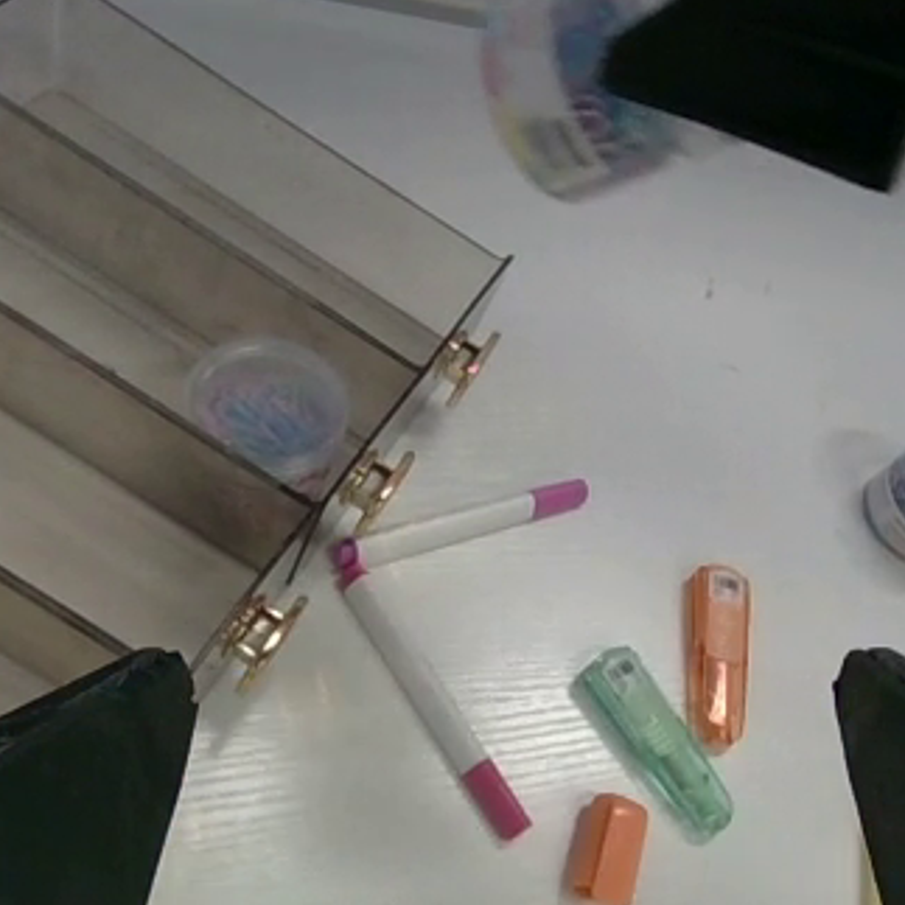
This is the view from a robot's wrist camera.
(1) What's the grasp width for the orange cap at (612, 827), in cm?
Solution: I'd put it at 2.6 centimetres.
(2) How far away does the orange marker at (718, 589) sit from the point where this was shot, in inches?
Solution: 19.4 inches or so.
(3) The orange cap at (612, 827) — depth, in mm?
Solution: 415 millimetres from the camera.
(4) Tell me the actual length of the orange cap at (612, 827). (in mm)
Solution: close to 40 millimetres
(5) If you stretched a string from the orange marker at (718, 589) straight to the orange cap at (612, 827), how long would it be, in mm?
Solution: It's about 128 millimetres.
